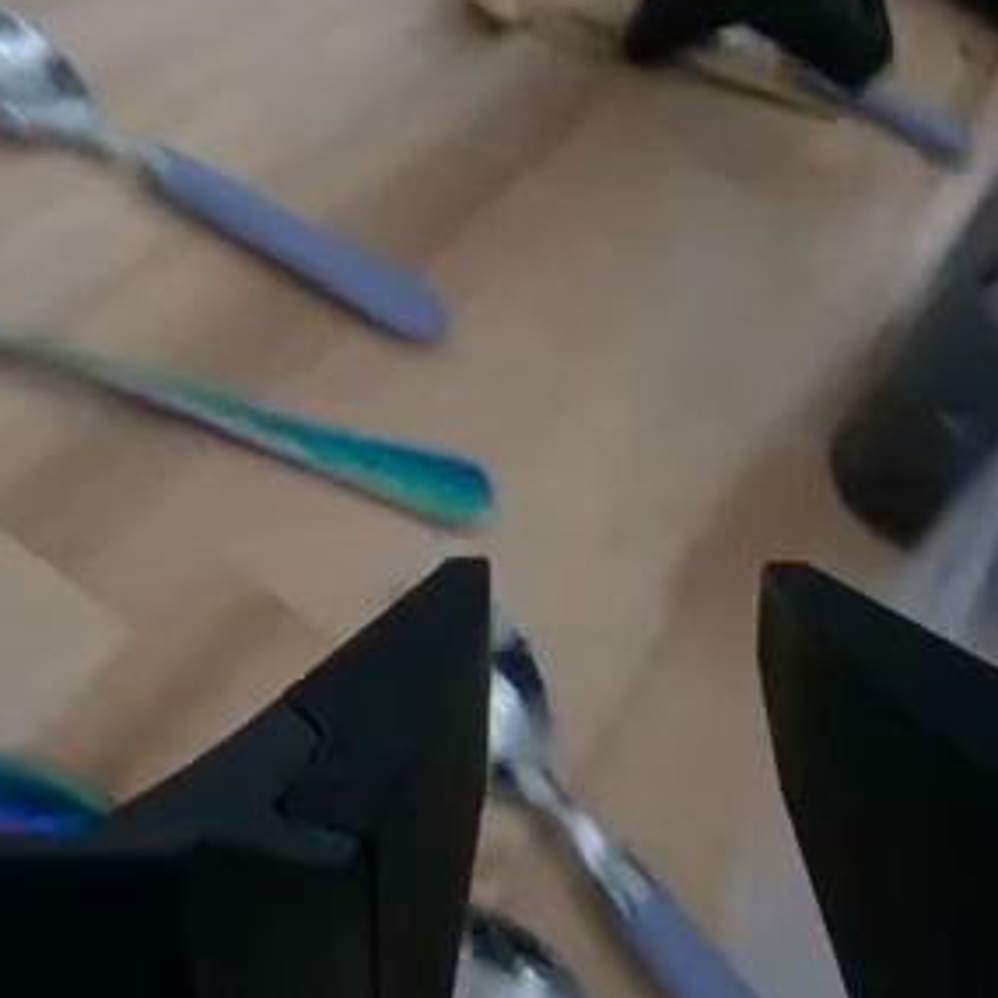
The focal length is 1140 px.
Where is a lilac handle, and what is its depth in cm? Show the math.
Location: (215, 197)
Edges: (141, 159), (444, 328)
Apparent size = sqrt((444 - 141)^2 + (328 - 159)^2) = 347 px
Physical size: about 9.6 cm
Depth = focal length * physical size / apparent size = 1140 * 9.6 / 347 = 31.5 cm
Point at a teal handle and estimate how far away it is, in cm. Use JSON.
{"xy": [425, 481], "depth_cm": 28.7}
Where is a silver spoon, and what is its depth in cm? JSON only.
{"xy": [19, 82], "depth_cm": 30.6}
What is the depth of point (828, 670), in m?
0.087
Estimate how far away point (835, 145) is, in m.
0.458
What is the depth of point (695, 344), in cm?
35.6
